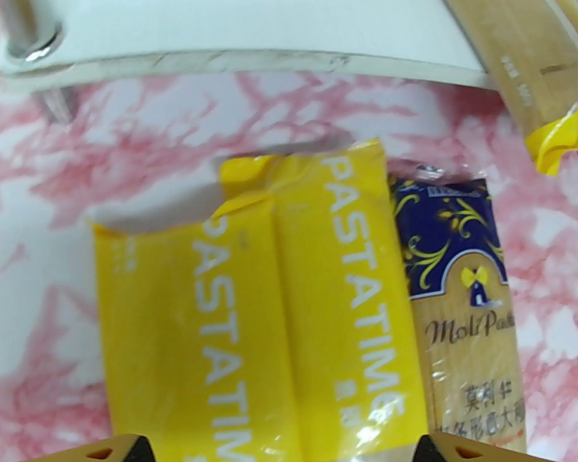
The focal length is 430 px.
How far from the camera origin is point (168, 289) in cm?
17.6

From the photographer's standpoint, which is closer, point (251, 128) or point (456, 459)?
point (456, 459)

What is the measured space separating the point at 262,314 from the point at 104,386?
8.7cm

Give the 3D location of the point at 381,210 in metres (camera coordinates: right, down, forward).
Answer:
(0.046, -0.010, 0.210)

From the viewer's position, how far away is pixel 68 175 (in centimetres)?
20.7

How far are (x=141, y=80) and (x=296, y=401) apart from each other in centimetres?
19.8

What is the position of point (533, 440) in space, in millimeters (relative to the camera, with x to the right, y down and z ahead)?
(170, 142, 230)

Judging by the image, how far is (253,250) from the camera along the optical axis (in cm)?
18.5

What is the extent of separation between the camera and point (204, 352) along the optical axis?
170 millimetres

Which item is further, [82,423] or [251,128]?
[251,128]

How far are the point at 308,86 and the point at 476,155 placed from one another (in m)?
0.128

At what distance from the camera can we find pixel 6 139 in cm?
20.3

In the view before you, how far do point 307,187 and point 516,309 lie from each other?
168 millimetres

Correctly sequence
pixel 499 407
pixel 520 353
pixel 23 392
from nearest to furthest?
pixel 23 392 → pixel 499 407 → pixel 520 353

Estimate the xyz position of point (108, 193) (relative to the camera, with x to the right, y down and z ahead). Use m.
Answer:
(-0.095, -0.020, 0.210)

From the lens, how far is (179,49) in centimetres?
17.1

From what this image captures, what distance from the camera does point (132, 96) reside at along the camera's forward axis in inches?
9.05

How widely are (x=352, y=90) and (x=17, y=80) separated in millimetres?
202

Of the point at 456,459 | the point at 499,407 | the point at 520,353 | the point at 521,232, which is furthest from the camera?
the point at 521,232

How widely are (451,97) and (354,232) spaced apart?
163 mm

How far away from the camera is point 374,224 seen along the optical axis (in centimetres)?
20.5

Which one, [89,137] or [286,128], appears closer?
[89,137]

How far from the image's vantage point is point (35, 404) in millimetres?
169
